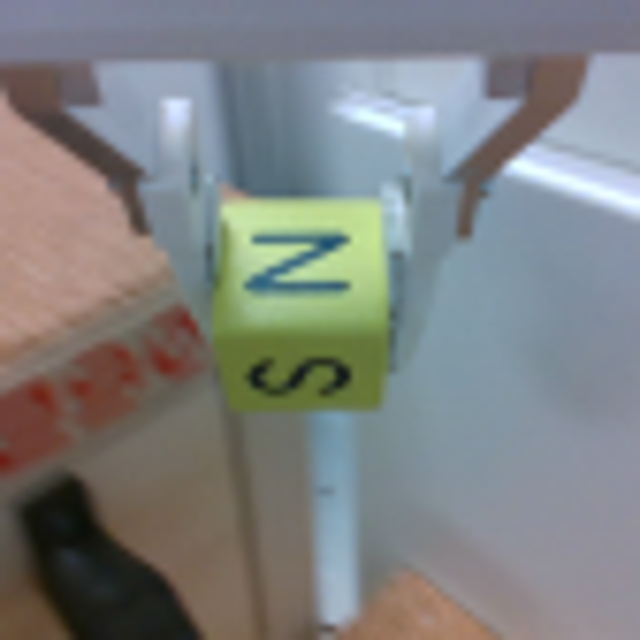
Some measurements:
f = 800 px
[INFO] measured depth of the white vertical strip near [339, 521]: 23 in
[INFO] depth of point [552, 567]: 13 in
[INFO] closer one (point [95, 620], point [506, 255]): point [95, 620]
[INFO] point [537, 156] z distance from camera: 10 in
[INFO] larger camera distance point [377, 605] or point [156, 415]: point [377, 605]
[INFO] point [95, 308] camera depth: 9 in
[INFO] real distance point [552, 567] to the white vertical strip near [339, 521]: 10 in
